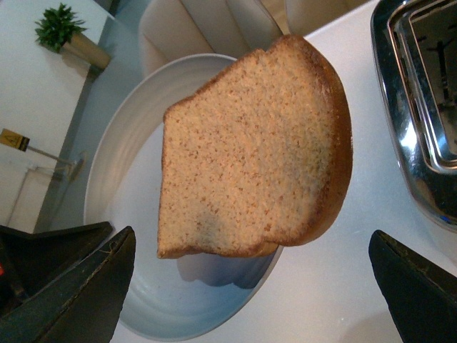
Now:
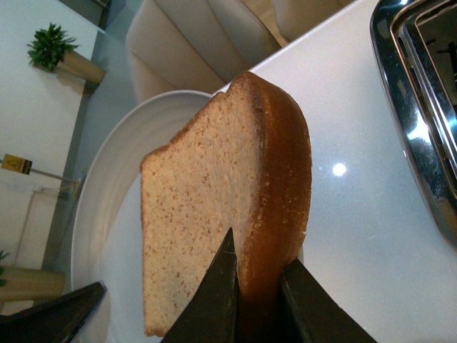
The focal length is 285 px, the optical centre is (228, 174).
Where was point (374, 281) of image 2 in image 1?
[354, 260]
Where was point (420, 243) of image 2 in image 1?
[399, 227]
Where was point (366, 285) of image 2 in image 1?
[347, 263]
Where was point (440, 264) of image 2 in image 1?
[415, 246]
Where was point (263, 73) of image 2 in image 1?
hidden
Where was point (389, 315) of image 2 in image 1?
[365, 290]
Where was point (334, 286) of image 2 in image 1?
[317, 263]
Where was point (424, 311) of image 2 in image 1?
hidden
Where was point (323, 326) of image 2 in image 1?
on the gripper
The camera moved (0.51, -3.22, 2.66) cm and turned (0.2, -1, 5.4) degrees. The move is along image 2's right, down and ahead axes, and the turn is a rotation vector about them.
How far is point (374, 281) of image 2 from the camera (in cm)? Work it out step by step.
Match in image 1: (354, 260)
Lens distortion: small
Corrected for the turn = (354, 260) rotated by (-0.2, 1, -5.4) degrees = (368, 249)
Parallax in y = 249 − 281 = -32 px
Pixels from centre = 249 − 174 = 75 px
Depth = (focal length × move down − pixels from centre × move ahead) ÷ parallax = (285 × (-3.22) − 75 × 2.66) ÷ (-32) = (-917.7 − 199.5) ÷ (-32) = -1117.2 ÷ (-32) = 34.9 cm
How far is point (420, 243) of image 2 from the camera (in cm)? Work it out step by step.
Match in image 1: (399, 227)
Lens distortion: small
Corrected for the turn = (399, 227) rotated by (-0.2, 1, -5.4) degrees = (410, 212)
Parallax in y = 212 − 243 = -31 px
Pixels from centre = 212 − 174 = 38 px
Depth = (focal length × move down − pixels from centre × move ahead) ÷ parallax = (285 × (-3.22) − 38 × 2.66) ÷ (-31) = (-917.7 − 101.08) ÷ (-31) = -1018.78 ÷ (-31) = 32.9 cm
